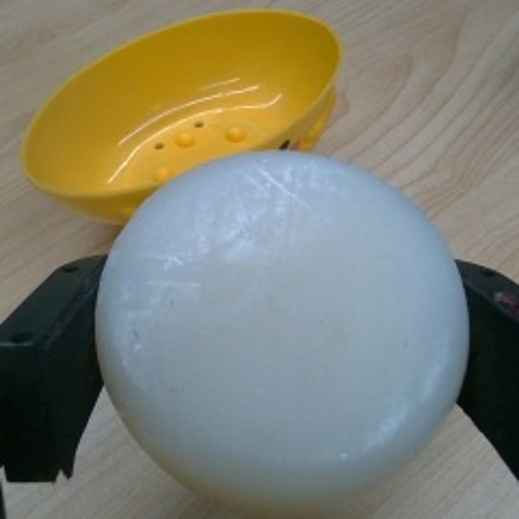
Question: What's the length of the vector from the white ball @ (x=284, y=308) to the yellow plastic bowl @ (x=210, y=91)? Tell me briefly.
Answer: Estimated: 15.2 cm.

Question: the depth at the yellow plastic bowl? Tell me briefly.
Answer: About 20.2 cm from the camera.

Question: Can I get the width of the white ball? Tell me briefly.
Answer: Around 6.1 cm, I'd say.

